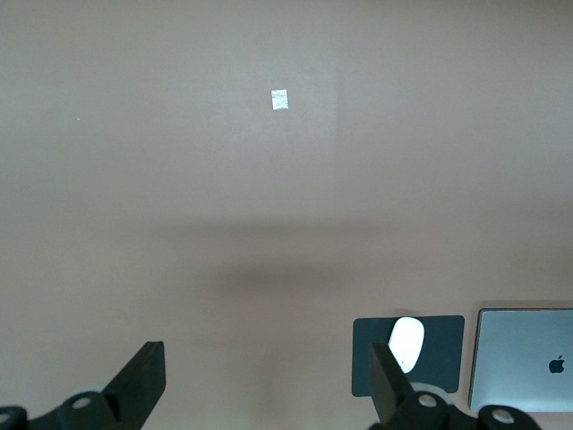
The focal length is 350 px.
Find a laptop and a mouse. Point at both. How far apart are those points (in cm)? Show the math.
Laptop: at (522, 371), depth ≈ 65.2 cm
Mouse: at (406, 338), depth ≈ 62.4 cm
Difference in the image plane ≈ 24.1 cm
Depth difference = 65.2 - 62.4 = 2.8 cm
Straight-line distance = sqrt(difference in the image plane^2 + depth difference^2) = sqrt(24.1^2 + 2.8^2) = 24.3 cm
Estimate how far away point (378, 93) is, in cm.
55.3
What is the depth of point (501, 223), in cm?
60.2
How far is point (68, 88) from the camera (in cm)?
54.0
